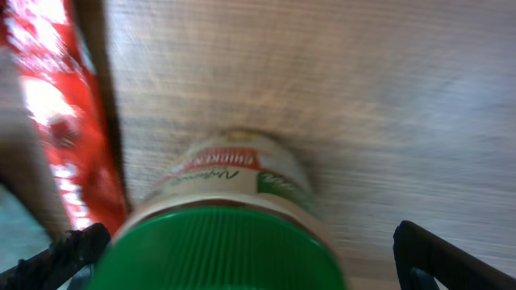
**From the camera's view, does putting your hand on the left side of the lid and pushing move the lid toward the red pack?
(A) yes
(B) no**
B

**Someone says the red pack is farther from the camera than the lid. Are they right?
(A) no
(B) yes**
B

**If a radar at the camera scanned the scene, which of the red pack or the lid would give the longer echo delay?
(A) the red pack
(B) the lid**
A

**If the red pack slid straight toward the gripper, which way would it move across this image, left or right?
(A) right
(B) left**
A

